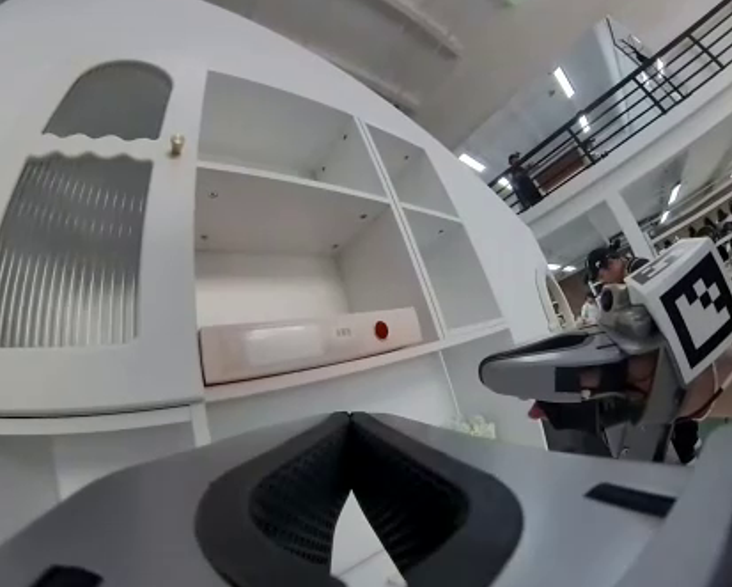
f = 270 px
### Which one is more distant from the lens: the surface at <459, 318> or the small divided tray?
Can't see any small divided tray.

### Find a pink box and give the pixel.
<303, 348>

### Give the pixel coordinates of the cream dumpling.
No cream dumpling in this image.

